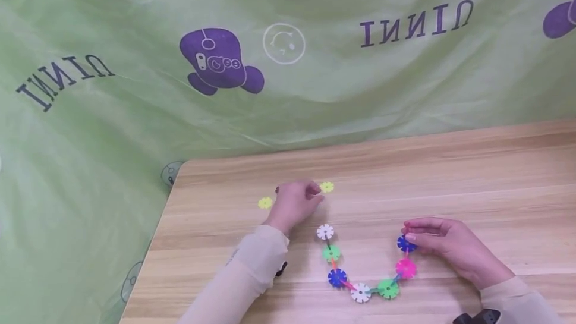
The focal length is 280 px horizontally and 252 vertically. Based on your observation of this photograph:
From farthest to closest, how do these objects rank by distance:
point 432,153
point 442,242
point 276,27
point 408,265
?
point 432,153
point 276,27
point 408,265
point 442,242

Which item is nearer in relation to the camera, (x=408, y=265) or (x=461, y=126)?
(x=408, y=265)

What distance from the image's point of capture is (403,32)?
0.461 metres

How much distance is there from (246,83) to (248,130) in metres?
0.153

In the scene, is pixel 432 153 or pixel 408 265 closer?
pixel 408 265

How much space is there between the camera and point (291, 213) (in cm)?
45.4

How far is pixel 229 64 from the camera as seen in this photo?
505 mm

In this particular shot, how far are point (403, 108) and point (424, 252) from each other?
0.339 meters

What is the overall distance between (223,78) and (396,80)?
33.0 centimetres

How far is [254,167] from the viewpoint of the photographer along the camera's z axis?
28.05 inches

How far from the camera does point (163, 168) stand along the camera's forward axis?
761mm

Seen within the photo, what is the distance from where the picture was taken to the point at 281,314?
455mm

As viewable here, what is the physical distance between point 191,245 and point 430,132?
61.0cm

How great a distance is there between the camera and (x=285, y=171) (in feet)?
2.231

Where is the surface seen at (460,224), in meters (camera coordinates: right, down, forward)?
(0.264, 0.106, 0.395)

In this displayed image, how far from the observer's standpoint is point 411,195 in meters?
0.539

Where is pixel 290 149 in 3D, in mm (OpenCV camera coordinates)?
(7, -35, 713)

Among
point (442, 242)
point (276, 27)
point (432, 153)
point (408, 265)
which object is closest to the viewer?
point (442, 242)

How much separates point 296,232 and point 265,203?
11.8 cm

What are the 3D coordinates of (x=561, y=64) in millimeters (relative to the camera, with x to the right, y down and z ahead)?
(515, -204, 486)

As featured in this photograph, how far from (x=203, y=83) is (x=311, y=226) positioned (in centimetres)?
36.8

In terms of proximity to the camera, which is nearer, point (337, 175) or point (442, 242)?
point (442, 242)

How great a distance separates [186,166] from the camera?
2.500 feet
